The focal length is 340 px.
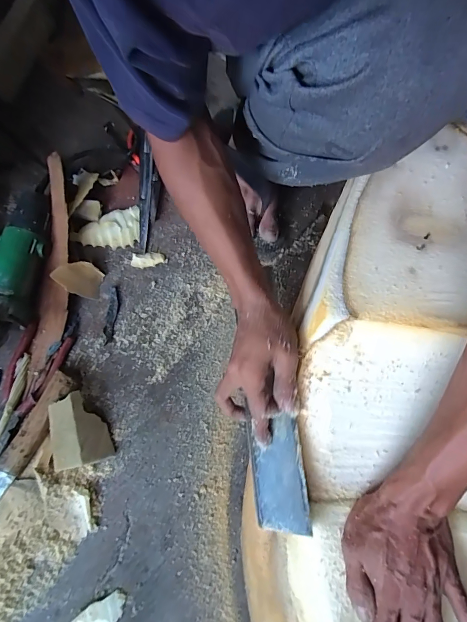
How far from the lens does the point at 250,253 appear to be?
0.39m

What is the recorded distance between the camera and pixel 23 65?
0.63 metres

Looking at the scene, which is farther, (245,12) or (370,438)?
(370,438)

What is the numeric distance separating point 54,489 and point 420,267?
53.3cm

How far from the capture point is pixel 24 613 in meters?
0.43

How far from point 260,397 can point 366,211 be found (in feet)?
0.81

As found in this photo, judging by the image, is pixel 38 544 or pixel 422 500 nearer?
pixel 422 500

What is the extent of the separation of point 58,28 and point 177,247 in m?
0.50

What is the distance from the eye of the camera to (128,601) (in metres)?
0.44

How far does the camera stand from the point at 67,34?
64.4cm

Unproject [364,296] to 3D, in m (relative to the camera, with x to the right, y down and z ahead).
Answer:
(0.143, -0.016, 0.376)

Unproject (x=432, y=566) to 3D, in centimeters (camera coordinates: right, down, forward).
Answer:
(18.4, 23.6, 31.6)

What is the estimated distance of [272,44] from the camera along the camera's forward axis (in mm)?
276

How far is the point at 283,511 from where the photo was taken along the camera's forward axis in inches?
14.46

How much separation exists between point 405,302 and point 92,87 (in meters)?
0.64

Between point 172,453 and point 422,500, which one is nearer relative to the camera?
point 422,500

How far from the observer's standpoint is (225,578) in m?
0.45

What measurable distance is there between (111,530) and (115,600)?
8.0 centimetres

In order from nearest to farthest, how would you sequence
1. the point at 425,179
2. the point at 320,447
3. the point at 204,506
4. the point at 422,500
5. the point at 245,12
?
the point at 245,12 < the point at 422,500 < the point at 320,447 < the point at 425,179 < the point at 204,506

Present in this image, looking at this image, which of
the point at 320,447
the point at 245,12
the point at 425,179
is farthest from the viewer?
the point at 425,179

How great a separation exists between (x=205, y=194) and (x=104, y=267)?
0.810ft

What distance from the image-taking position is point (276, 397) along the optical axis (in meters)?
0.37

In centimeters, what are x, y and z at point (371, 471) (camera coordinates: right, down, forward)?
(14.8, 17.2, 36.9)
